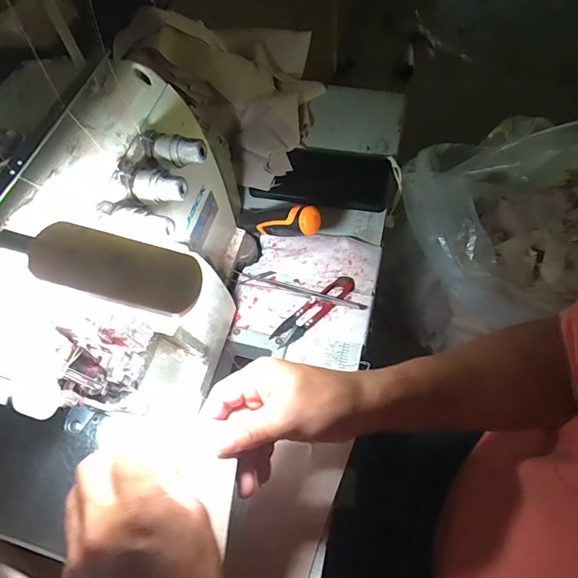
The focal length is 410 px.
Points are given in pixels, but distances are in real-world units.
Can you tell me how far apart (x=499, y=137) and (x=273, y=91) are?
0.357m

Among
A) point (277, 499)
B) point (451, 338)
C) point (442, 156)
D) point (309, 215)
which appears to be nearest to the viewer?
point (277, 499)

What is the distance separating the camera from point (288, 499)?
1.116 ft

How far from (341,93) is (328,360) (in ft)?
1.265

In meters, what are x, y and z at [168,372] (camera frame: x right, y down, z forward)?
(-0.097, 0.066, 0.325)

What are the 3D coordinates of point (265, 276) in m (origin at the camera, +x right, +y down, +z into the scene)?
(-0.026, -0.014, 0.446)

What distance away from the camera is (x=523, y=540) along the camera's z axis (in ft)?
1.002

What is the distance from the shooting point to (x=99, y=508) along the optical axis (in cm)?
20.3

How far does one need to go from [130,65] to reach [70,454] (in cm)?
26.2

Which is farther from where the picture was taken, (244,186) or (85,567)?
(244,186)

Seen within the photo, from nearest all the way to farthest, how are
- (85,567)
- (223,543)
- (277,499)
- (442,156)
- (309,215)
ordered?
(85,567) < (223,543) < (277,499) < (309,215) < (442,156)

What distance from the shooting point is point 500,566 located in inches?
12.55

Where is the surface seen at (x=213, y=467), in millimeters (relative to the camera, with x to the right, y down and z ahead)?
(-49, 116, 264)

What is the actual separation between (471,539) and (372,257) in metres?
0.281

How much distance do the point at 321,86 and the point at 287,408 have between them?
0.474 meters

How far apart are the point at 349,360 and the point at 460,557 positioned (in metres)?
0.198

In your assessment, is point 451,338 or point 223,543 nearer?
point 223,543

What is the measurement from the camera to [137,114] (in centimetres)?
27.3

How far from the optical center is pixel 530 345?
0.314 metres

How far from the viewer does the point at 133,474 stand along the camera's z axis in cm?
20.7

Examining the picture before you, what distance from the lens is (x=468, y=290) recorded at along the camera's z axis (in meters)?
0.412

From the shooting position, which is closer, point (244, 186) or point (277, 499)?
point (277, 499)

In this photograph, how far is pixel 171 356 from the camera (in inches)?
13.08
